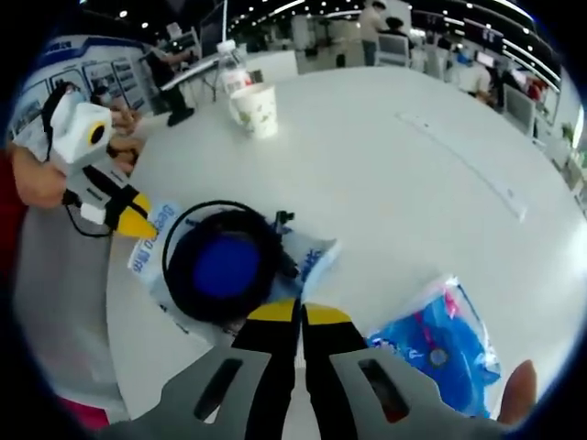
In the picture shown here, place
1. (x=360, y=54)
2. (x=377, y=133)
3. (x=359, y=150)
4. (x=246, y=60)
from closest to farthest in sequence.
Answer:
(x=359, y=150)
(x=377, y=133)
(x=246, y=60)
(x=360, y=54)

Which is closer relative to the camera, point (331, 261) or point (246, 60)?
point (331, 261)

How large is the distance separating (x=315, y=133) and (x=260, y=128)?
88mm

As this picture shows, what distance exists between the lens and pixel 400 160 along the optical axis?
22.3 centimetres

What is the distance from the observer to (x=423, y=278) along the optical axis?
134 millimetres

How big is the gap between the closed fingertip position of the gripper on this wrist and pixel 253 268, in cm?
5.2

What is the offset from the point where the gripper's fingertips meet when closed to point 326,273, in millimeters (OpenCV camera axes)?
(13, -9, 25)

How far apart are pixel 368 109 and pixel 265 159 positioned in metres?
0.237

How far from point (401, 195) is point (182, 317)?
0.812 ft

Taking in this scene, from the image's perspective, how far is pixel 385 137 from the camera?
26.0 cm

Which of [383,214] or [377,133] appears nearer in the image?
[383,214]

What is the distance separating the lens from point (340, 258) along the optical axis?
159 millimetres

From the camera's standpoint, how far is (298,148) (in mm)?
264

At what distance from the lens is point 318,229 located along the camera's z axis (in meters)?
0.179

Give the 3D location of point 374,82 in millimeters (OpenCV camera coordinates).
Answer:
(241, -418, 464)

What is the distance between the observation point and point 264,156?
26.3cm

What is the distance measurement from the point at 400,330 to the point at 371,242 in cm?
8.2

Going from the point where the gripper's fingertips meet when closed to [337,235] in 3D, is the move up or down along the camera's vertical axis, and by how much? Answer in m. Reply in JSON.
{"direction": "up", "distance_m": 0.039}

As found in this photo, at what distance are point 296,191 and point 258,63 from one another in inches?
75.10

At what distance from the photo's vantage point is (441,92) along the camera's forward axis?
42.9 centimetres

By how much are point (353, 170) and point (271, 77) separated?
1.940 m

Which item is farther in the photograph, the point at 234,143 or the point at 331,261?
the point at 234,143

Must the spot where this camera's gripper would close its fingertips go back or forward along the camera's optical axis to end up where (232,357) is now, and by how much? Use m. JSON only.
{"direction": "back", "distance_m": 0.074}

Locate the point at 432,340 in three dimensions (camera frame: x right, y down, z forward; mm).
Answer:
(89, 82, 85)

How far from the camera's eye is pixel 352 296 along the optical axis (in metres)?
0.138

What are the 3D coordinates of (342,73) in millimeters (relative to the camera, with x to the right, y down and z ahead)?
(163, -513, 548)

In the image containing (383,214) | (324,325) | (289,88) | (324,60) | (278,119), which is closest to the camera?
(324,325)
